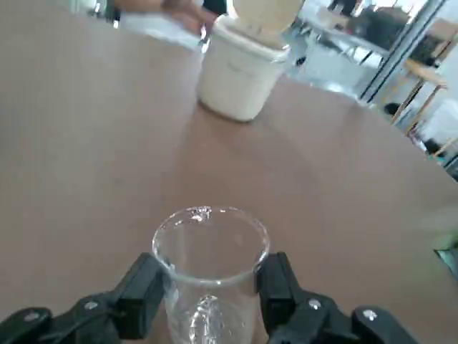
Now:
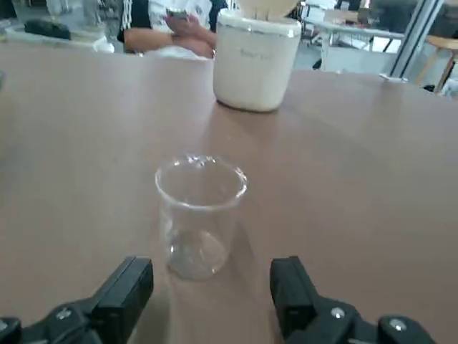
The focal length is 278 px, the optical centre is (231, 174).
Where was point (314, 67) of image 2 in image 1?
[298, 62]
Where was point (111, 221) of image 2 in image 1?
[86, 222]
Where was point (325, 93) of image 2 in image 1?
[299, 108]
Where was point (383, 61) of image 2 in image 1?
[361, 72]
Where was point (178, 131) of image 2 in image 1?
[156, 131]
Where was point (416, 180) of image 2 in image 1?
[353, 214]
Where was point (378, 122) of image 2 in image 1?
[338, 149]
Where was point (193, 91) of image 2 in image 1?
[176, 85]
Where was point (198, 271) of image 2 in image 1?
hidden
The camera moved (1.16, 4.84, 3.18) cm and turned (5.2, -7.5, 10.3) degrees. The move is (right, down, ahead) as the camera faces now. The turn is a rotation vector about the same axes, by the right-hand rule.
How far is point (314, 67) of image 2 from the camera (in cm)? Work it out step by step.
Match in image 1: (298, 62)
Lens distortion: small
Without the rotation = (298, 62) rotated by (-5.2, 7.5, -10.3) degrees = (315, 74)
Shift in y = 74 - 67 = 7 px, too small to triangulate
Depth ≈ 247.2 cm
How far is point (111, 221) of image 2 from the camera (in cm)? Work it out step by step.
Match in image 1: (86, 222)
Lens distortion: small
Without the rotation = (86, 222) rotated by (-5.2, 7.5, -10.3) degrees = (139, 266)
Shift in y = 266 - 221 = 45 px
Pixels from centre = 266 - 174 = 92 px
Depth = (focal length * move down - pixels from centre * move ahead) / shift = (278 * 4.84 - 92 * 3.18) / 45 = (1345.52 - 292.56) / 45 = 1052.96 / 45 = 23.4 cm
